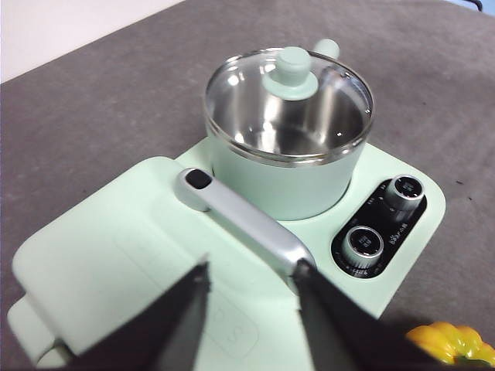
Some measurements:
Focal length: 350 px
Input: Dragging the mouse pointer from the lid located at (290, 100) to the pumpkin located at (452, 344) in this image, which way would it move, left or right?
[A] left
[B] right
Output: [B] right
Input: Would nudging the lid located at (290, 100) leftward in the camera's view give it more room from the pumpkin located at (452, 344)?
[A] no
[B] yes
Output: [B] yes
Input: If the picture were flipped upside down, would the pumpkin located at (452, 344) be below the lid located at (290, 100)?
[A] no
[B] yes
Output: [A] no
